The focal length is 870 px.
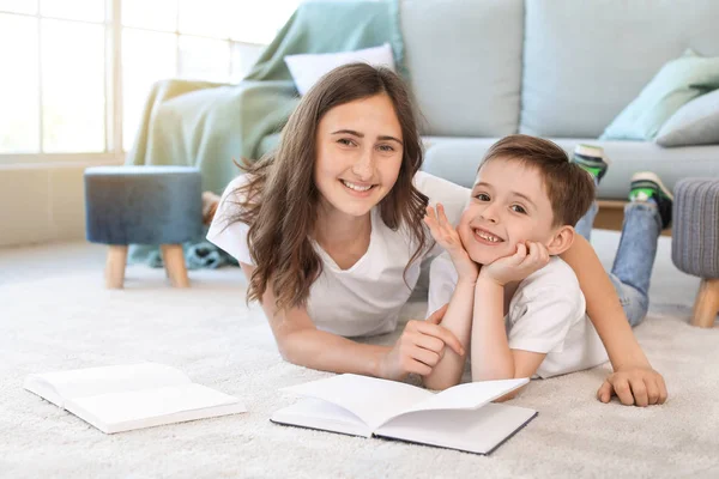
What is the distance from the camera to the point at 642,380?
143 cm

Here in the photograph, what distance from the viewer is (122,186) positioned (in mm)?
2496

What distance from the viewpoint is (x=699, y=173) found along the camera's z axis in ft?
7.99

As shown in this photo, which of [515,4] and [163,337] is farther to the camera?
[515,4]

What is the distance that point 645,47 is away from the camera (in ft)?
10.3

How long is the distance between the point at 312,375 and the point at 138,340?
467 mm

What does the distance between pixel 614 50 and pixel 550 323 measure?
2076mm

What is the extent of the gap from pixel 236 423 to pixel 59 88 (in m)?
2.72

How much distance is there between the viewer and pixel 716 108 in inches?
99.5

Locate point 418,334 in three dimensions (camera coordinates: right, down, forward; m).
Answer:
(0.09, 0.15, 1.37)

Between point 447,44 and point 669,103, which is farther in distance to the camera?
point 447,44

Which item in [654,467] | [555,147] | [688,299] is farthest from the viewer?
[688,299]

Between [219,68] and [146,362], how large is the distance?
9.50ft

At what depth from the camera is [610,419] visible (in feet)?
4.31

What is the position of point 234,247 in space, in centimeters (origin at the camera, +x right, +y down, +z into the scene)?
(-24, 2, 170)

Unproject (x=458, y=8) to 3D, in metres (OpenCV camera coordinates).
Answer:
(0.40, -0.92, 3.48)

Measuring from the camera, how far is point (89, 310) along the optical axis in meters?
2.13

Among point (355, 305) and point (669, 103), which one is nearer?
point (355, 305)

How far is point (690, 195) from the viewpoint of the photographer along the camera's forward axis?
203 cm

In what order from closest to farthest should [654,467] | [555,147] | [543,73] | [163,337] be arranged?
1. [654,467]
2. [555,147]
3. [163,337]
4. [543,73]

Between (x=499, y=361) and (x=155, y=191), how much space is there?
145 centimetres

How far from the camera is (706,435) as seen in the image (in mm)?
1246

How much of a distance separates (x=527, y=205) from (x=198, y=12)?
3074 mm
